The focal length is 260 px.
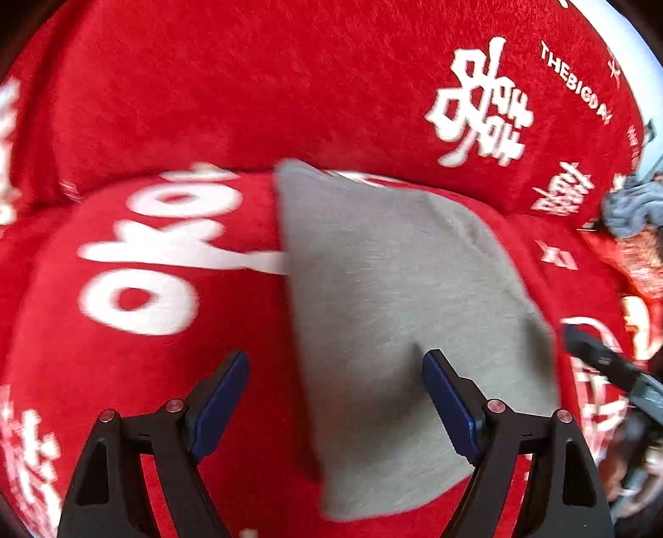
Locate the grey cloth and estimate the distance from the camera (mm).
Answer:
(400,298), 152 mm

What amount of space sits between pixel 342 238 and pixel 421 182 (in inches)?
8.85

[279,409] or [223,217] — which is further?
[223,217]

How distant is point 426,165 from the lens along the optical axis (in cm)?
31.0

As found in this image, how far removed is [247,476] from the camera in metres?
0.115

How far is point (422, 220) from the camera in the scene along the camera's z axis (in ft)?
0.712

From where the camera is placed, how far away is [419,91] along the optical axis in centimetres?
22.5

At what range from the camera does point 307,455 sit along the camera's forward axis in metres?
0.129

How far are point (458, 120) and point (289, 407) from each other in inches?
13.38

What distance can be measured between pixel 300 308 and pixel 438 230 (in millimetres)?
134

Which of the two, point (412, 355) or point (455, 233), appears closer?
point (412, 355)

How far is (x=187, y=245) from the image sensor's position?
0.704 ft

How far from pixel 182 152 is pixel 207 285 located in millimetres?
176

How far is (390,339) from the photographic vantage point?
135 millimetres

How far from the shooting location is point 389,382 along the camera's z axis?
119 mm

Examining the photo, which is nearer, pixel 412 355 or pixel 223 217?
pixel 412 355

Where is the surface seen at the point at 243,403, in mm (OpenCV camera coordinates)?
(-57, 85, 144)

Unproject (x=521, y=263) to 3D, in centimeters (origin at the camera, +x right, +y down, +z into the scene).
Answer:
(28.1, -1.1, 31.1)
